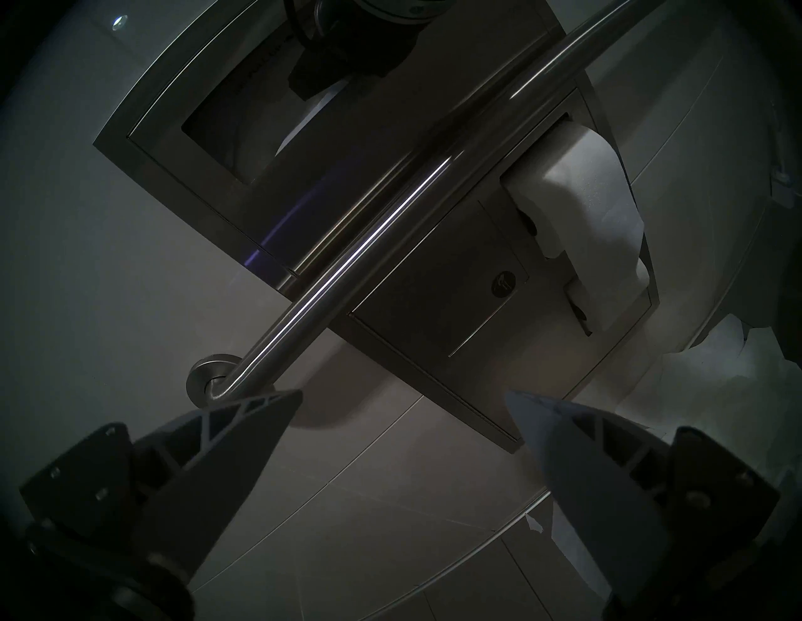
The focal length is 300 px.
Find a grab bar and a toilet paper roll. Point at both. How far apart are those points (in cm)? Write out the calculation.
Grab bar: at (296, 335), depth ≈ 26.7 cm
Toilet paper roll: at (569, 184), depth ≈ 31.2 cm
Offset across the image ≈ 32.0 cm
Depth offset = 31.2 − 26.7 = 4.5 cm
Distance = √(offset across the image² + depth offset²) = √(32.0² + 4.5²) = 32.3 cm
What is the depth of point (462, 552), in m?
0.759
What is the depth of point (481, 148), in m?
0.252
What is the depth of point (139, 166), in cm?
21.7
